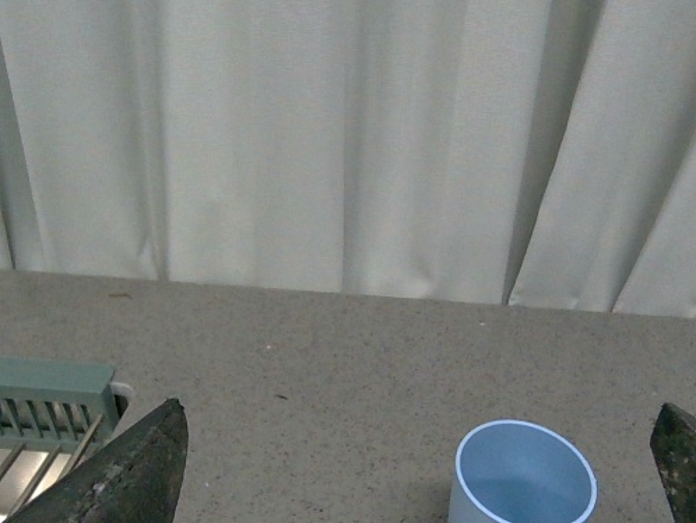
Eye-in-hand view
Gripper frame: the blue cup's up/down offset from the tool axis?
20.9 centimeters down
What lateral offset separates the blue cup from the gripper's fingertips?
9.6 centimeters to the right
